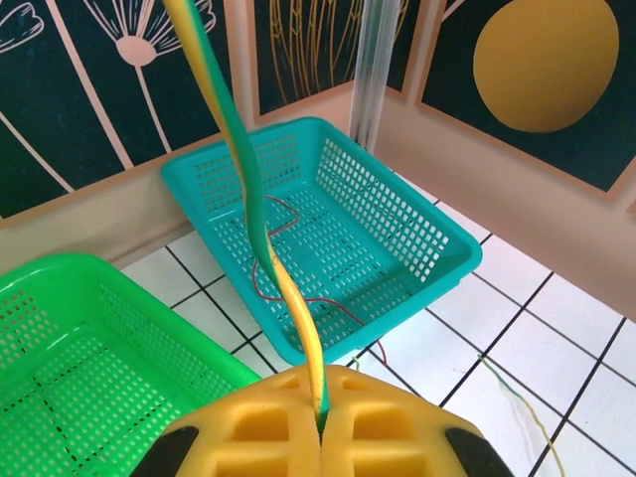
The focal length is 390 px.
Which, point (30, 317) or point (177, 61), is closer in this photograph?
point (30, 317)

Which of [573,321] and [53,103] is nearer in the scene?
[53,103]

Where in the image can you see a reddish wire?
[296, 214]

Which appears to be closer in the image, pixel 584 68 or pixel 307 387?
pixel 307 387

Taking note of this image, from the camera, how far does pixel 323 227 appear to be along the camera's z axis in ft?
1.955

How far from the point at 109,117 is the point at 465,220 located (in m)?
0.521

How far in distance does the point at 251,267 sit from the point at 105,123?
246mm

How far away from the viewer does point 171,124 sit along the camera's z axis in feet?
1.645

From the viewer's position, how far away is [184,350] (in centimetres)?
36.7

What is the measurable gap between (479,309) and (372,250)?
0.163 metres

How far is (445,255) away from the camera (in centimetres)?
47.9

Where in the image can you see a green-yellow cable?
(251, 189)

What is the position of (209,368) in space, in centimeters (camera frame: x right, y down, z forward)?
(-9.6, 11.5, 35.3)

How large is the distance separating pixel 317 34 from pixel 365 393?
608 millimetres

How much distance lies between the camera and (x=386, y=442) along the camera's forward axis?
2.37 inches

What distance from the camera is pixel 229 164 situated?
567mm

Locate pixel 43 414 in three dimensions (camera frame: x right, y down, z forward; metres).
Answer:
(-0.276, 0.176, 0.393)

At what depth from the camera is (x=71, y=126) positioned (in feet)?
1.381

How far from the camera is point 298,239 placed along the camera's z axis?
0.576 meters
